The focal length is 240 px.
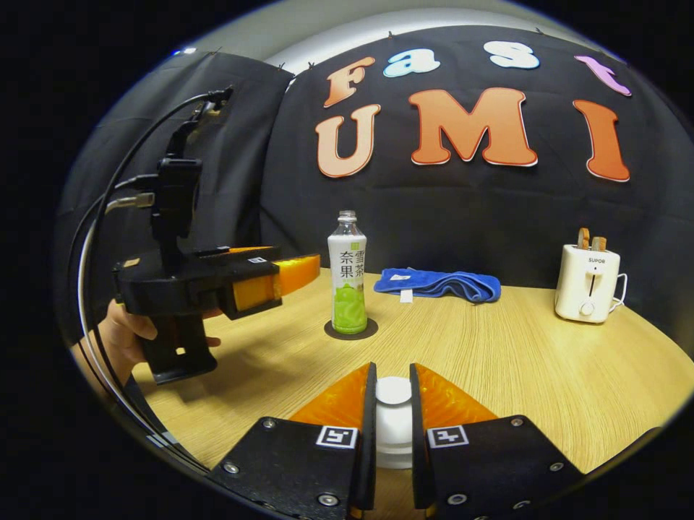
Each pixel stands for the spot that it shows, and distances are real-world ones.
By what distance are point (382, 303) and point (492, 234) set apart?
13.40 inches

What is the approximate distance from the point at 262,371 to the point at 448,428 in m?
0.245

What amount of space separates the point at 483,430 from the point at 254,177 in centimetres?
117.0

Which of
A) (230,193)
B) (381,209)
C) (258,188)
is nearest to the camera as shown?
(381,209)

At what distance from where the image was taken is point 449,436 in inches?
2.13

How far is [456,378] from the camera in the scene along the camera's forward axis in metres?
0.199

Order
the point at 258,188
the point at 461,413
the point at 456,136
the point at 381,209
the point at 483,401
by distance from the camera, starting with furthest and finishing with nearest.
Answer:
the point at 258,188 → the point at 381,209 → the point at 456,136 → the point at 483,401 → the point at 461,413

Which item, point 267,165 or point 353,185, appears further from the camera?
point 267,165

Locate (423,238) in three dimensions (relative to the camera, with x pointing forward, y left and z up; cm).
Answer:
(61.7, -21.1, 6.9)

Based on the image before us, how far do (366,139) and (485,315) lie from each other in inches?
27.05

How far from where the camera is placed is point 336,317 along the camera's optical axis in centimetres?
35.1

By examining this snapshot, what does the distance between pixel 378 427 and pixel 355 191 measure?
2.392 ft

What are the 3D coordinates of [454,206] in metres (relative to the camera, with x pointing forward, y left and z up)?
(0.543, -0.275, 0.162)

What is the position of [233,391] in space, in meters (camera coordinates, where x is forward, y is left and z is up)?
(0.195, 0.136, -0.160)

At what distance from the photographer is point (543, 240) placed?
1.336ft

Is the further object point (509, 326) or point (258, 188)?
point (258, 188)

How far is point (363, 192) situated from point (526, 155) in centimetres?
49.7

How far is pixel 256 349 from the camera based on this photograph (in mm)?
295

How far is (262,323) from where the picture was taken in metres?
0.391

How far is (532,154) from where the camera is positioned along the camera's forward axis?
371mm

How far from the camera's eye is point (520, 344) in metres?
0.237

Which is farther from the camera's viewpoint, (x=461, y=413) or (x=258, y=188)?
(x=258, y=188)

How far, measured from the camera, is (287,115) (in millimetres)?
948
